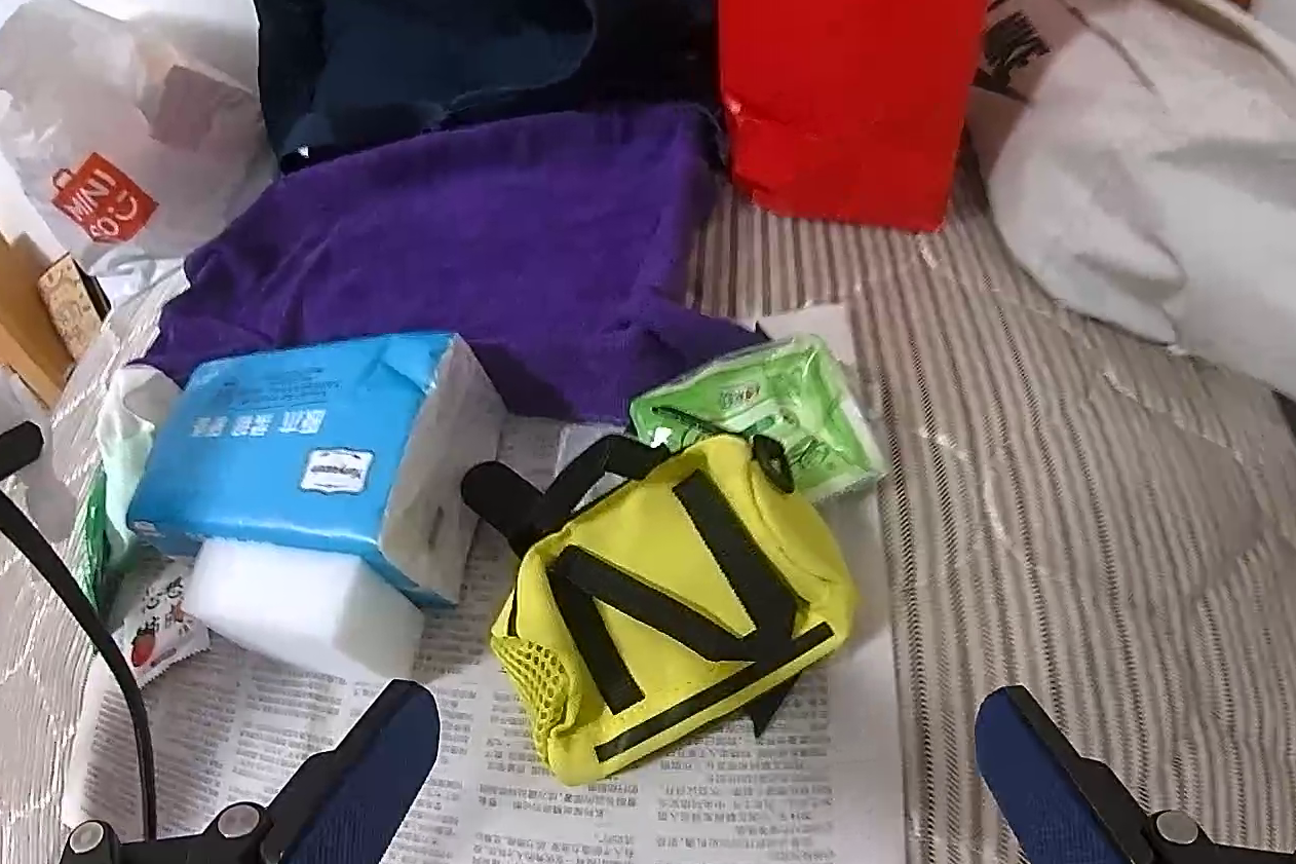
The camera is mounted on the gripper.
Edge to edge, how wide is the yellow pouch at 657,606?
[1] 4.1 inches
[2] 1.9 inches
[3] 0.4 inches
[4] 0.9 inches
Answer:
[1]
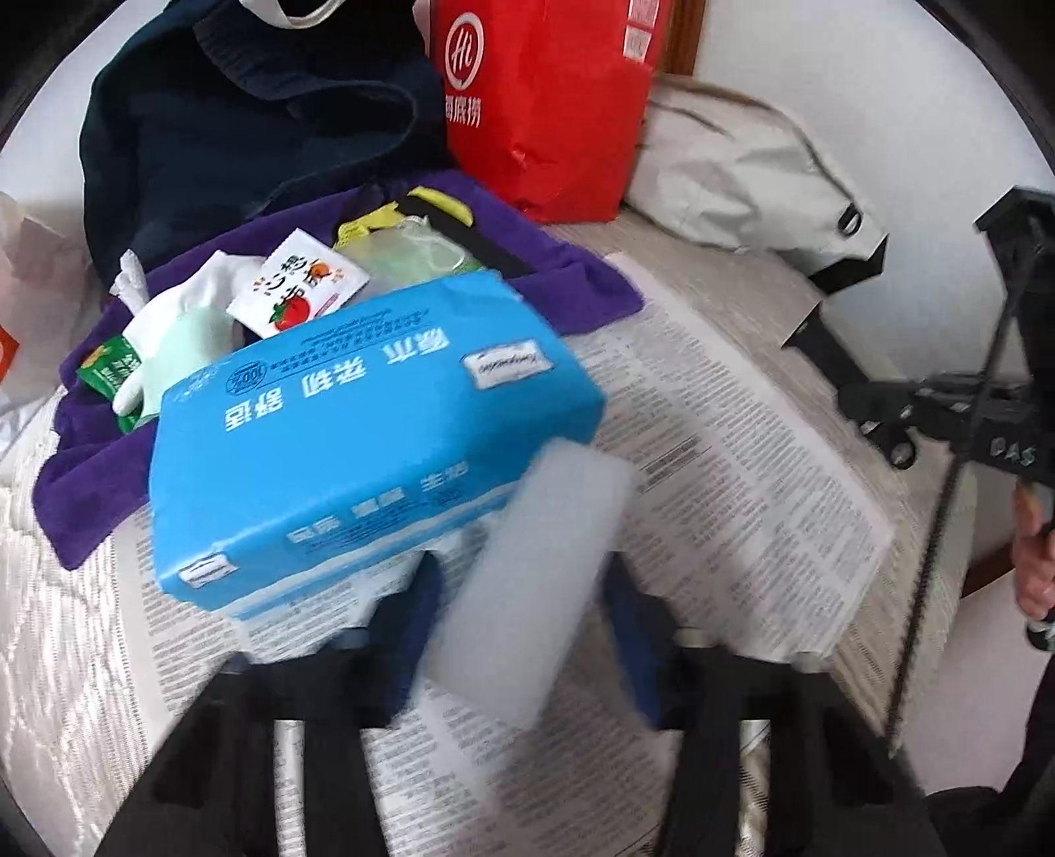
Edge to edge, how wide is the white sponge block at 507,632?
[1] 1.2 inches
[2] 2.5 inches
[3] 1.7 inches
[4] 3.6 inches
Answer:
[1]
